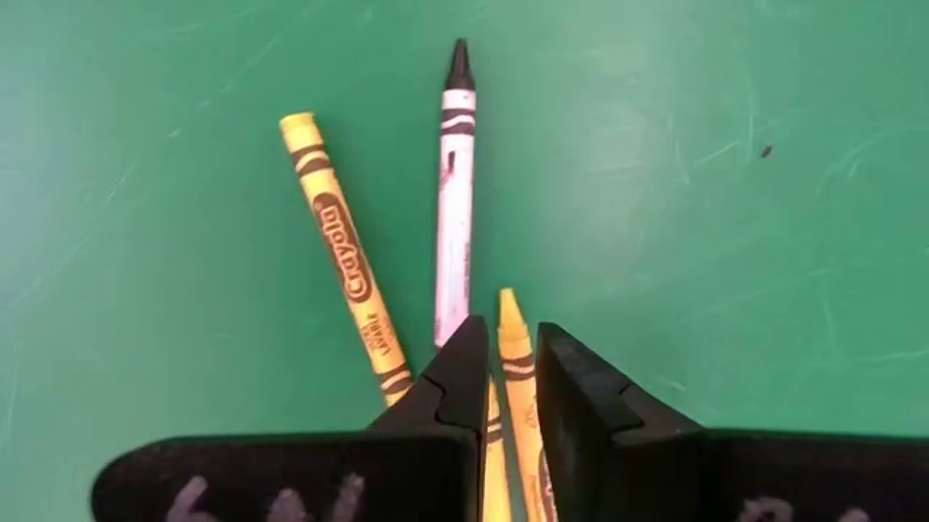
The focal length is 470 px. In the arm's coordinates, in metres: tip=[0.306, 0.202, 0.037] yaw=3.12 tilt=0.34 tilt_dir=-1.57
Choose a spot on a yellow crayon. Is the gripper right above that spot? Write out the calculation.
Yellow crayon: at (511, 355)
Where the gripper would land: (507, 327)
Error right in the image ≈ 0.001 m
Error up in the image ≈ -0.008 m
Image right, in the arm's axes = (cos(yaw), sin(yaw)) = (cos(3.12), sin(3.12)) = (-1.000, 0.022)
Image up, in the arm's axes = (-sin(yaw), cos(yaw)) = (-0.022, -1.000)
Move = error right × image right + error up × image up = 0.001 × (-1.000, 0.022) + (-0.008) × (-0.022, -1.000) = (-0.001, 0.008) m
Goal = tip + move = (0.306, 0.202) + (-0.001, 0.008) = (0.305, 0.210) m
Length of the move = √((-0.001)² + 0.008²) = 0.008 m
Lined up (within 0.02 m)? 0.008 < 0.02, so yes
